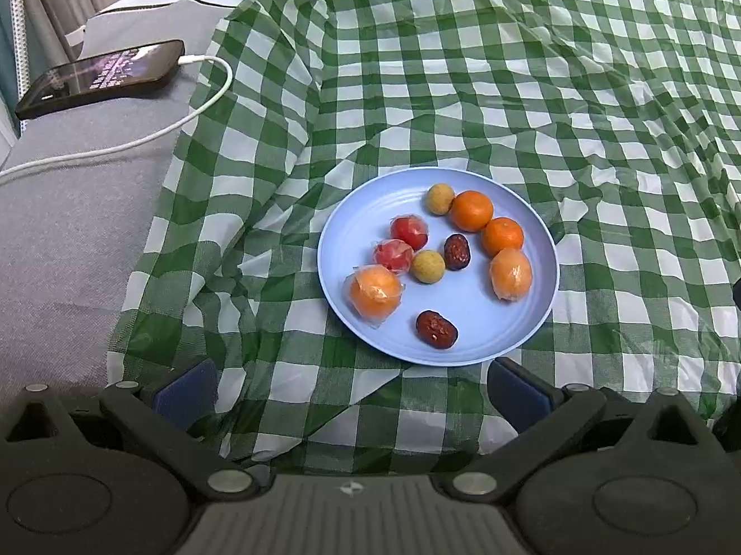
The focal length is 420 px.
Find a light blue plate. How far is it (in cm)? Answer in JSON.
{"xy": [508, 333], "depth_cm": 30.3}
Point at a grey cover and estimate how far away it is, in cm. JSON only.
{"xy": [59, 233], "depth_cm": 20.8}
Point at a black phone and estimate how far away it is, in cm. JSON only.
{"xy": [104, 75], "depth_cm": 28.3}
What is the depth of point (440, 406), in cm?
27.6
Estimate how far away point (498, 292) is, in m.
0.32
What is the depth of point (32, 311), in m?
0.18
